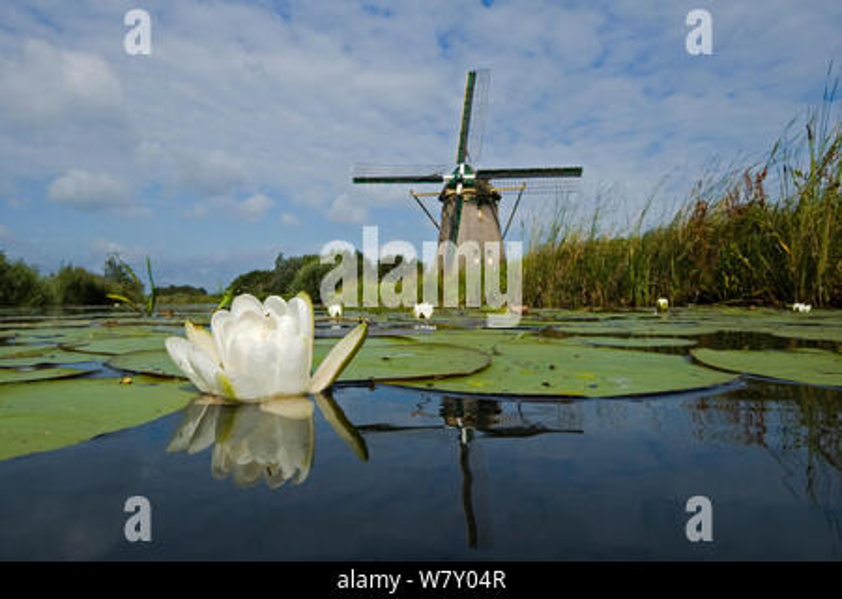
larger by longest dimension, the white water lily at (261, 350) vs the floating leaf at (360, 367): The floating leaf
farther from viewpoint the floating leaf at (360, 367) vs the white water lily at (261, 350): The floating leaf
